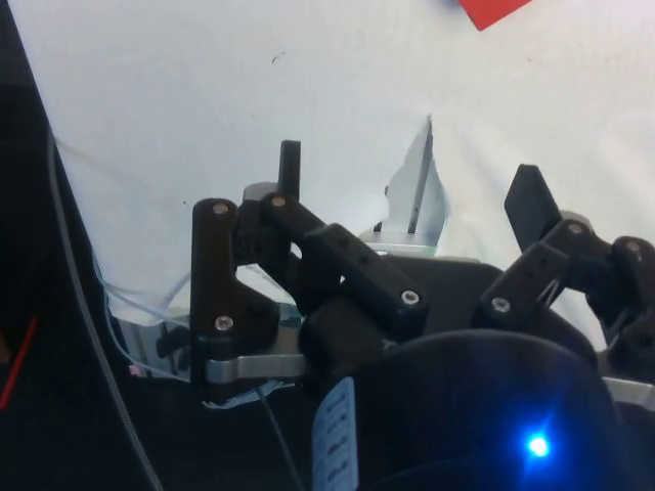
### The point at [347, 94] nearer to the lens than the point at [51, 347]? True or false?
True

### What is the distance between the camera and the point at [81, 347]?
Roughly 103.9 cm from the viewpoint.

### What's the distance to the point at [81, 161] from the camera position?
Its depth is about 65.4 cm.

